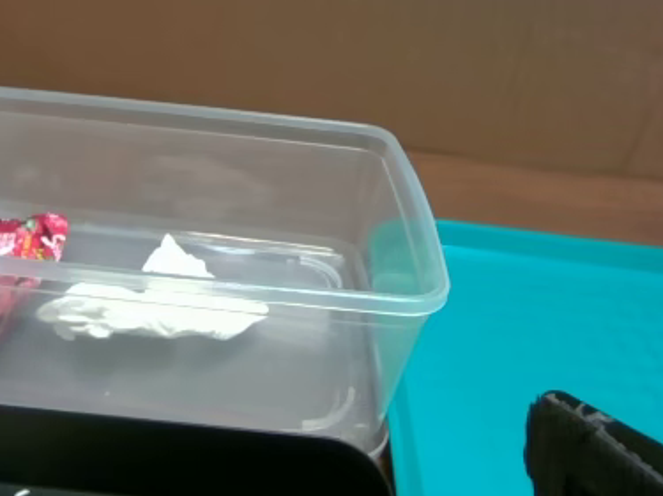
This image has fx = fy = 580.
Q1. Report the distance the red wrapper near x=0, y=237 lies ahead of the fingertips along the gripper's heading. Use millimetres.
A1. Approx. 253 mm.

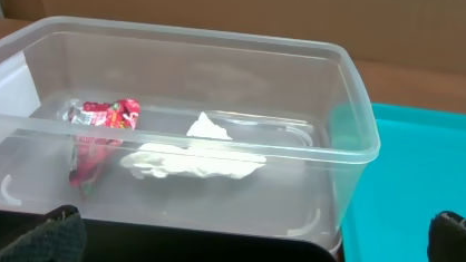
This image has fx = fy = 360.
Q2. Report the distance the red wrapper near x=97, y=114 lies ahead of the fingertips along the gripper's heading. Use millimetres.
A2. Approx. 253 mm.

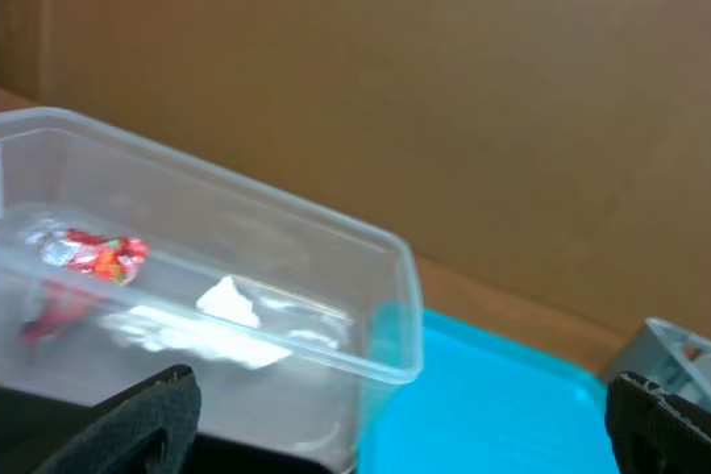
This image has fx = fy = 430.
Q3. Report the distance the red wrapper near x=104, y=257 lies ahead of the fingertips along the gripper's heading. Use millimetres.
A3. Approx. 219 mm.

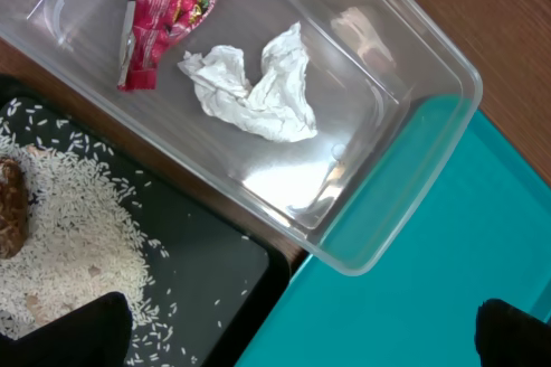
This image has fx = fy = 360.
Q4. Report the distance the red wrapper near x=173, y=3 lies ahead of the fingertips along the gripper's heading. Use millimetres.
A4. Approx. 239 mm.

